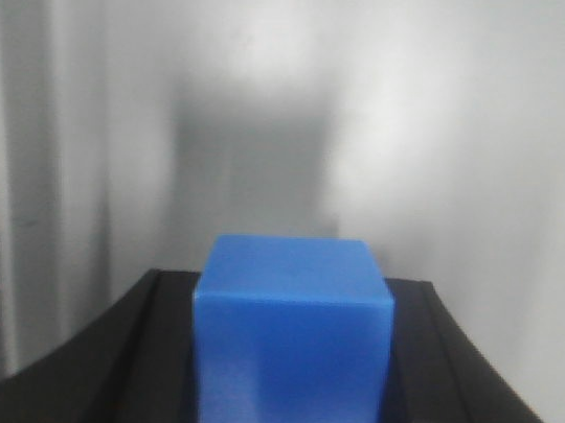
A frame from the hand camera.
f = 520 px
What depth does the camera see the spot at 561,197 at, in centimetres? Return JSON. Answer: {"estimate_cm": 15.5}
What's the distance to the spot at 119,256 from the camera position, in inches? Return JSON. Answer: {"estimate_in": 5.9}
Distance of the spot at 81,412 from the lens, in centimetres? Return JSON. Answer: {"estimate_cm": 6.6}
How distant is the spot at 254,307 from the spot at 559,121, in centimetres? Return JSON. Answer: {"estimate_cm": 11.2}
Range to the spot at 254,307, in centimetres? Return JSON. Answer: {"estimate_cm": 8.8}
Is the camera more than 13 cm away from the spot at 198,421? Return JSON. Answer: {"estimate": false}
